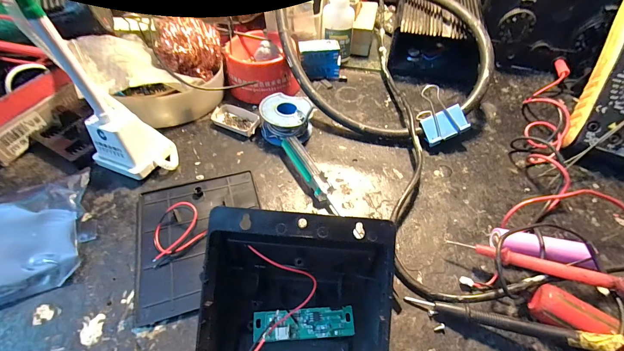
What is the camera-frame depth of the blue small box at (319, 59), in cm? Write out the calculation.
Edges: (300, 59), (340, 59)
Real size across the line of sight: about 4.9 cm
Apparent size = 340 - 300 = 40 px
Focal length: about 290 px
Distance from the camera = focal length * real size / apparent size = 290 * 4.9 / 40 = 35.5 cm
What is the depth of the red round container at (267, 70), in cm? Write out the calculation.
Edges: (239, 35), (257, 105)
Real size across the line of sight: about 8.4 cm
Apparent size = sqrt((257 - 239)^2 + (105 - 35)^2) = 72 px
Distance from the camera = focal length * real size / apparent size = 290 * 8.4 / 72 = 33.8 cm
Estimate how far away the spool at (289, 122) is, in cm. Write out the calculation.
Edges: (258, 108), (314, 108)
Real size across the line of sight: about 5.6 cm
Apparent size = 314 - 258 = 56 px
Distance from the camera = focal length * real size / apparent size = 290 * 5.6 / 56 = 29.0 cm
